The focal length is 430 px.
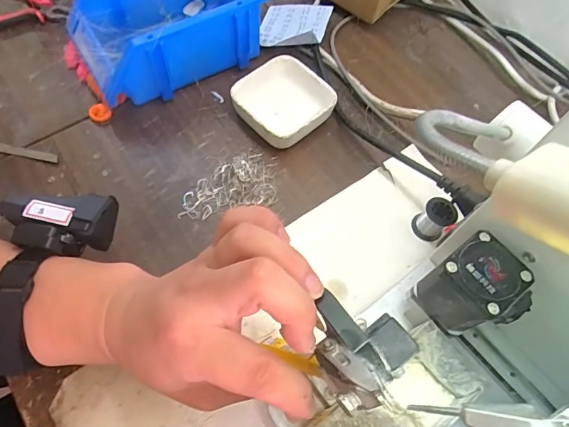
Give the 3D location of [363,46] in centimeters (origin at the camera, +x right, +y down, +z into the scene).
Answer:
(9.1, -19.3, 49.7)

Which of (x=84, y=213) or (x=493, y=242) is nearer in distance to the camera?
(x=493, y=242)

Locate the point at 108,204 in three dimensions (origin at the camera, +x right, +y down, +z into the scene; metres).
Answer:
(-0.131, -0.007, 0.315)

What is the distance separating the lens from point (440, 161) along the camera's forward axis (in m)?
0.42

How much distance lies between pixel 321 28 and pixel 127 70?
229 millimetres

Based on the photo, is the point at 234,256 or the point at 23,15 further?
the point at 23,15

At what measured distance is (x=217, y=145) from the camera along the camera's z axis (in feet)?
1.39

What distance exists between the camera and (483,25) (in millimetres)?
498

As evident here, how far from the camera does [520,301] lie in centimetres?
25.1

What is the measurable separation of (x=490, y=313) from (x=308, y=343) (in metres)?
0.12

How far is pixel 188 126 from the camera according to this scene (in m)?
0.43

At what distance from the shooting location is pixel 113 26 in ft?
1.46

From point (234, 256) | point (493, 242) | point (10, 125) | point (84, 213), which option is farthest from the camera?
point (10, 125)

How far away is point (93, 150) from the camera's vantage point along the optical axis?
405mm

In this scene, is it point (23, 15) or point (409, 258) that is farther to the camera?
point (23, 15)

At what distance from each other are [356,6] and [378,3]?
0.087 ft

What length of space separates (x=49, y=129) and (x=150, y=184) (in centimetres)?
12.2

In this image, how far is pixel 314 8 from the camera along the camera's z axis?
1.642 feet

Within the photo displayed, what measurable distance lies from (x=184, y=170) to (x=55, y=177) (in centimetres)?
12.0

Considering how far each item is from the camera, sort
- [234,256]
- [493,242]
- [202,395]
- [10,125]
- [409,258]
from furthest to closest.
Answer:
[10,125]
[409,258]
[493,242]
[202,395]
[234,256]

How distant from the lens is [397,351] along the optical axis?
0.714 feet

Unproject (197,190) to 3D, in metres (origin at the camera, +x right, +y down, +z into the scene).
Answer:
(-0.081, -0.021, 0.396)

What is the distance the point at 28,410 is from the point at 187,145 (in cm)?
25.3
